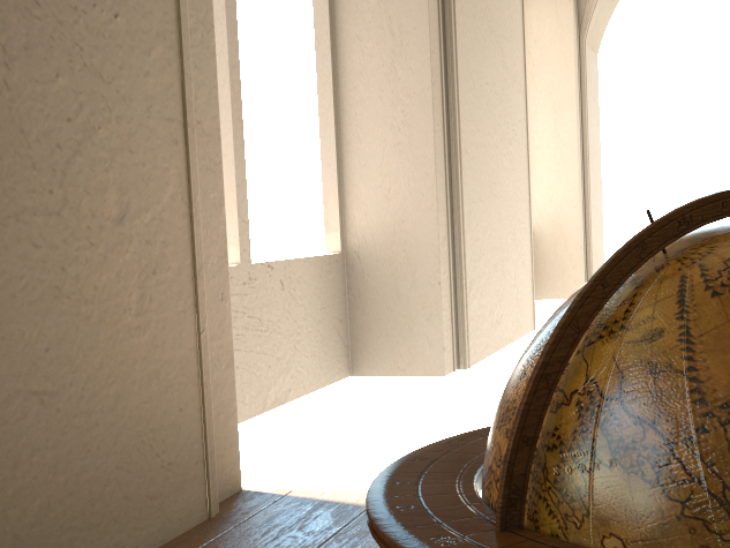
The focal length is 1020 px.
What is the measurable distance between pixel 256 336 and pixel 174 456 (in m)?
2.98

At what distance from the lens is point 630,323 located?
139 cm

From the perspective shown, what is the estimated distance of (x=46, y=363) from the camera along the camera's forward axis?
156 inches

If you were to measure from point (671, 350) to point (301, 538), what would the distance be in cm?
355

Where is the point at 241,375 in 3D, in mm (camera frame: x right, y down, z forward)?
(-894, 739, 7497)

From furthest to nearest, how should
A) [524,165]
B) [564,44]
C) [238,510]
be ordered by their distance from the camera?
[564,44], [524,165], [238,510]

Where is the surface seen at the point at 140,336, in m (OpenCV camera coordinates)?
(-0.98, 0.27, 4.55)

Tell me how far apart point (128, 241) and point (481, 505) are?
10.6ft

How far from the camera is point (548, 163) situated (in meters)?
16.5

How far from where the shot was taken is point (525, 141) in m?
12.1

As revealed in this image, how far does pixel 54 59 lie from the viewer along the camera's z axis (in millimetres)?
4071

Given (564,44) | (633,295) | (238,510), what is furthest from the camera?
(564,44)

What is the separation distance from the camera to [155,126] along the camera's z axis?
4712mm

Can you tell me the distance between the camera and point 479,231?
10.0 metres

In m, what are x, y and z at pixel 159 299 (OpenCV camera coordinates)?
(-0.93, 0.12, 4.70)

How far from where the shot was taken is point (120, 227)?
4.44 m

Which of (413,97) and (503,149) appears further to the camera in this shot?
(503,149)

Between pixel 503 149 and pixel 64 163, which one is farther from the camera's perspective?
pixel 503 149

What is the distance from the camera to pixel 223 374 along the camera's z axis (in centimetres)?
540

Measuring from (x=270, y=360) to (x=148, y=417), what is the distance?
3.36 metres

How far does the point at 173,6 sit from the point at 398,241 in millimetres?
4578

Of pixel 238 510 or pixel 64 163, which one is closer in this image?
pixel 64 163

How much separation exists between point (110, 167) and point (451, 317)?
5.38 metres
